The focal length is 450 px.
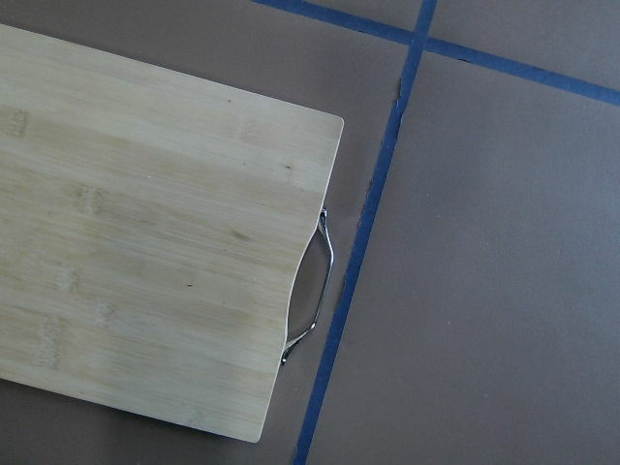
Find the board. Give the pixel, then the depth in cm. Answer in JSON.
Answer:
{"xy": [145, 243], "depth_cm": 31.4}

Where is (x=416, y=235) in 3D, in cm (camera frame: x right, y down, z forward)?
(7.7, 0.4, 33.1)

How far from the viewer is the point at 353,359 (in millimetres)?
333

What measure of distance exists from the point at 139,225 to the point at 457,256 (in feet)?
0.755

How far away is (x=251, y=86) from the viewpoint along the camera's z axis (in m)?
0.324

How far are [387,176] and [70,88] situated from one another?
0.764 ft

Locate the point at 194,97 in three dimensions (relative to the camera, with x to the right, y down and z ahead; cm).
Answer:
(-8.2, -9.4, 31.4)

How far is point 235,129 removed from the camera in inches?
12.37

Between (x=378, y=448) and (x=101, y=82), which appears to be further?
(x=378, y=448)

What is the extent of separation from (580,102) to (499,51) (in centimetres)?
7.1

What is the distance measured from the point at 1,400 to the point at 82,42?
0.880ft

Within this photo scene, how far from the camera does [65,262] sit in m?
0.314

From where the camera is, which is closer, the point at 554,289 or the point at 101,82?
the point at 101,82

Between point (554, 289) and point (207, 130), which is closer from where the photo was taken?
point (207, 130)

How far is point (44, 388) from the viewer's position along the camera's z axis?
0.319 metres

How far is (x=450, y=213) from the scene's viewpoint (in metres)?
0.331

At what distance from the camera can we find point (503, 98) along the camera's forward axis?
32.8 cm

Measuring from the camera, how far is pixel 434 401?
335 mm
